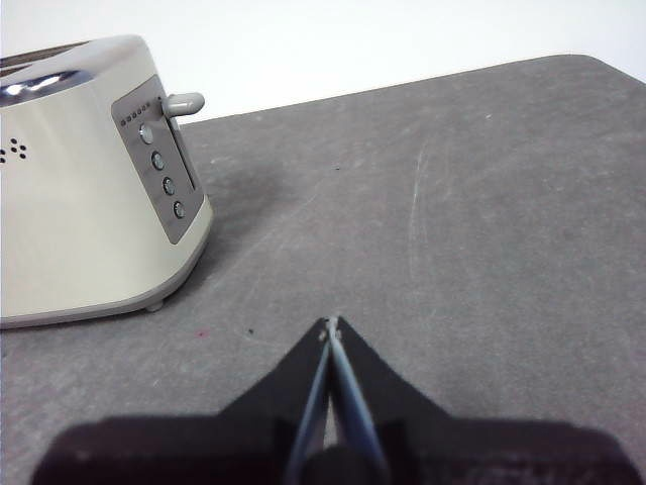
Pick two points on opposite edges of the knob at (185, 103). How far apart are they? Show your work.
True size ≈ 3.0 cm
Edge pixels: (163, 107), (204, 100)
Size in the image = sqrt((204 - 163)^2 + (107 - 100)^2) = 42 px
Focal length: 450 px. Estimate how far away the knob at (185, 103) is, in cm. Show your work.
Depth = focal length * true size / size in the image = 450 * 3.0 / 42 = 32.1 cm
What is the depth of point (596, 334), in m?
0.259
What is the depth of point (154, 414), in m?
0.272
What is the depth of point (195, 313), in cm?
34.4
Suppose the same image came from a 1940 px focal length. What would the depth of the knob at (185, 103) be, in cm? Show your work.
Depth = focal length * true size / size in the image = 1940 * 3.0 / 42 = 138.6 cm
